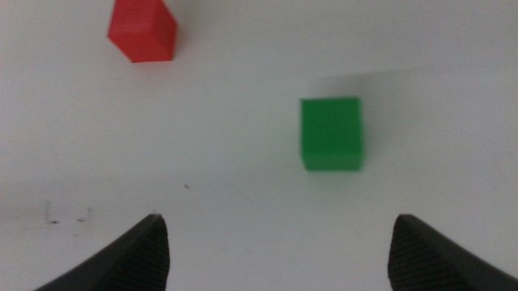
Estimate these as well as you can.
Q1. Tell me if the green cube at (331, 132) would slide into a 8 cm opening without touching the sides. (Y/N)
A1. Y

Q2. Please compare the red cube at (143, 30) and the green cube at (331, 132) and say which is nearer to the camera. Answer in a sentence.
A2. In the comparison between the red cube at (143, 30) and the green cube at (331, 132), the closer to the camera is the green cube.

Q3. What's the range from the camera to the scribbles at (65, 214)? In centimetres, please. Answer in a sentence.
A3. The scribbles at (65, 214) appears at a camera distance of 37.5 cm.

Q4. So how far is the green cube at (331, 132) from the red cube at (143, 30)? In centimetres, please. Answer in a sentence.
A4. The estimated distance from the red cube at (143, 30) to the green cube at (331, 132) is 21.4 cm.

